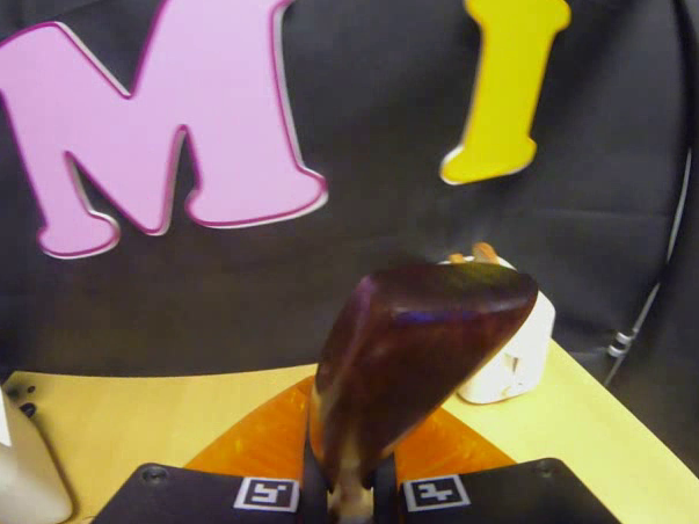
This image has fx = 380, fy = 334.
### what is distance of the dark wooden spoon near (420, 348) to the camera
In mm, please. Roughly is fine. Just the number.
58

### At what distance from the camera does the light wooden table near (147, 417) appear in mm? Roughly is fine. Just the number.
504

### Give me the depth of the white chopstick holder near (518, 359). In mm, please. Roughly is fine. Just the number.
418

### depth of the spot at pixel (457, 340)
In mm, please. Roughly is fine. Just the number.
58

### Calculate the distance from the spot at pixel (576, 21) to the white chopstick holder near (518, 359). In mm, please. Roughly is fine. Just the number.
521

